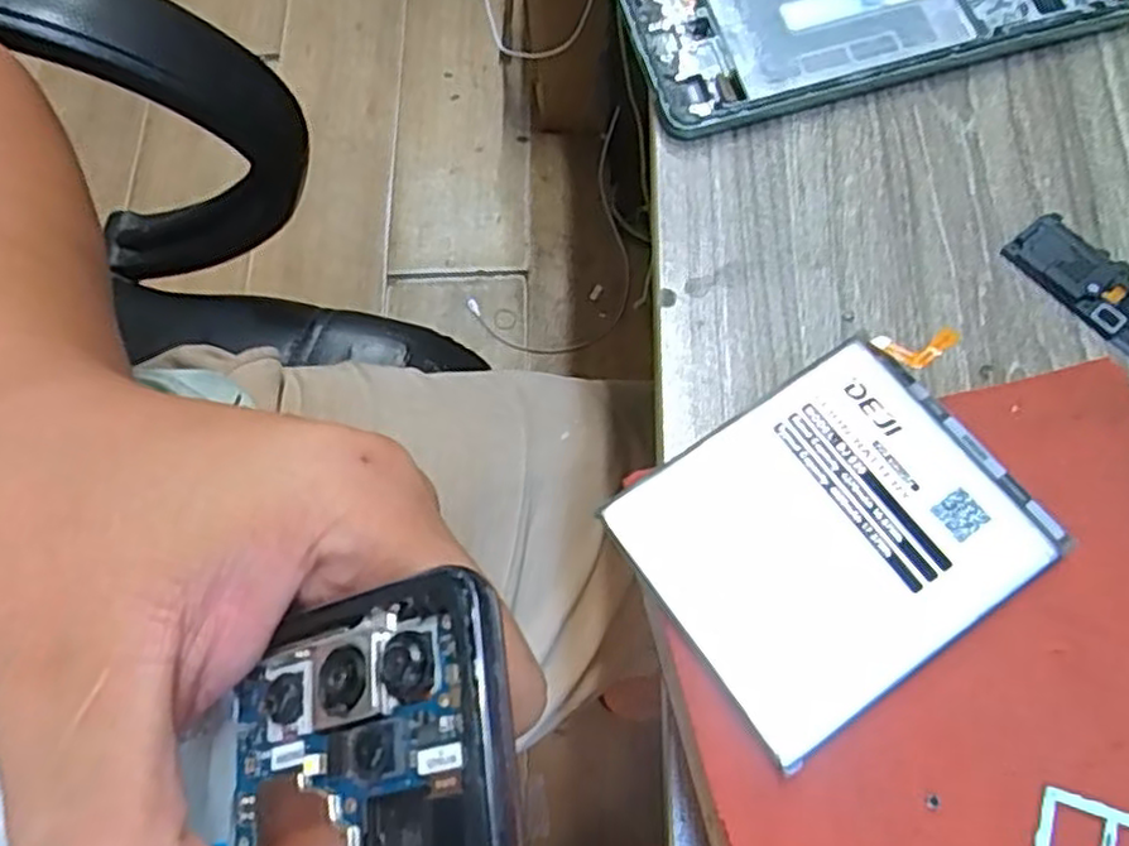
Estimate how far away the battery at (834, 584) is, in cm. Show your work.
Endpoints: (694, 648), (978, 438)
Actual span: about 7.2 cm
Span in the image = sqrt((978 - 694)^2 + (648 - 438)^2) = 353 px
Focal length: about 830 px
Distance from the camera = focal length * actual span / span in the image = 830 * 7.2 / 353 = 16.9 cm
